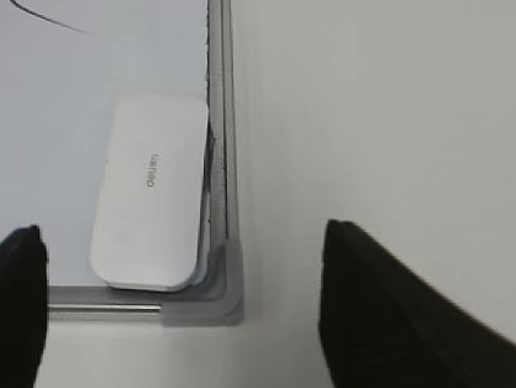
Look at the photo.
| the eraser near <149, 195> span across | 5.9 centimetres |
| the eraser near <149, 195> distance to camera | 34.6 centimetres |
